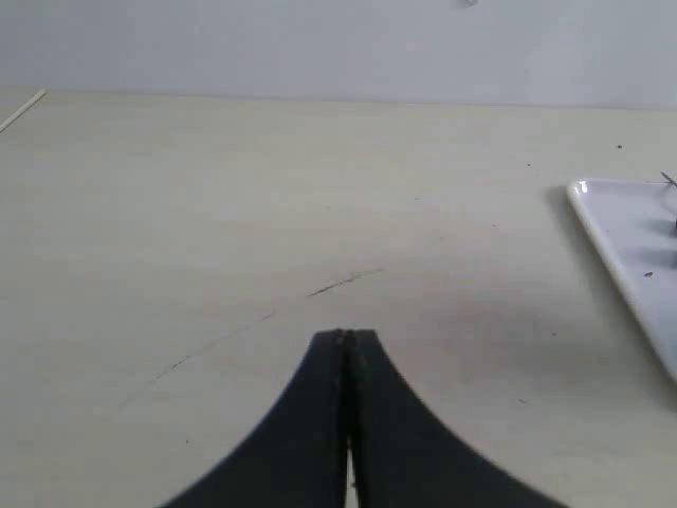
Q: The spot at <327, 235> vs the spot at <31, 22>, which is nearer the lens?
[A] the spot at <327, 235> [B] the spot at <31, 22>
A: A
Q: The spot at <18, 215> vs the spot at <468, 355>, which is nearer the lens?
[A] the spot at <468, 355> [B] the spot at <18, 215>
A: A
Q: The spot at <438, 485> vs the spot at <586, 122>, which is nearer the lens?
[A] the spot at <438, 485> [B] the spot at <586, 122>
A: A
Q: Estimate the distance from the camera to the spot at <534, 40>.
[A] 0.629 m [B] 1.087 m
A: A
Q: Judging from the image, how far is the spot at <18, 215> from the spot at <468, 355>?
[A] 0.184 m [B] 0.384 m [C] 0.089 m [D] 0.043 m
A: B
Q: How far is the spot at <327, 235> located from the spot at <31, 22>?
[A] 0.762 m [B] 0.460 m
A: B
